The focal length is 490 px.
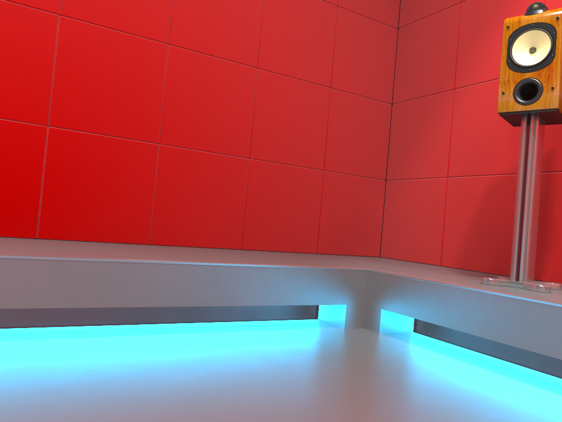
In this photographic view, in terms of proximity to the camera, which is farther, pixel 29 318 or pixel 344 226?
pixel 344 226

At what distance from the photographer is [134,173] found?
235 centimetres

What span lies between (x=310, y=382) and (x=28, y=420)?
0.66 m

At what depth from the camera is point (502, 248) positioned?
2404 mm

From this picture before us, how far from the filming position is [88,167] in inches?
88.3

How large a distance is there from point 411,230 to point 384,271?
3.37 ft

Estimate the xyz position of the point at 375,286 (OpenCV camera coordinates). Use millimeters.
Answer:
(390, 312, 2015)

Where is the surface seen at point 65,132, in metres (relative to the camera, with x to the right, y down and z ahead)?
(-0.97, -0.35, 2.19)

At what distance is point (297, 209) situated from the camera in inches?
111

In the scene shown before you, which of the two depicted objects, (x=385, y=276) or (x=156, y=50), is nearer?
(x=385, y=276)

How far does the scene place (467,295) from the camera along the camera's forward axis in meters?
1.63

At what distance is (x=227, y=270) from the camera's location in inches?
68.2

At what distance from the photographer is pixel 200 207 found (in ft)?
8.28

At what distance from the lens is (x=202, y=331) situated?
175 cm

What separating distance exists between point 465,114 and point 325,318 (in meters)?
1.40

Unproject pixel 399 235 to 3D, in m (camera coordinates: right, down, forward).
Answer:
(0.74, 0.15, 3.01)

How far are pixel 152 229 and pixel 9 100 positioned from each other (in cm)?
84

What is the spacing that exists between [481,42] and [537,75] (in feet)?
3.22

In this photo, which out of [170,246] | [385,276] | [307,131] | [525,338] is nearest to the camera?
[525,338]

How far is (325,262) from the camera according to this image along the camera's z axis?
2.21 metres

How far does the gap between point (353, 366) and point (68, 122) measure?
163cm

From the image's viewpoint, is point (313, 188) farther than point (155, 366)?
Yes

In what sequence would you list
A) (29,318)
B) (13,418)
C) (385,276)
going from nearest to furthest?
(13,418)
(29,318)
(385,276)
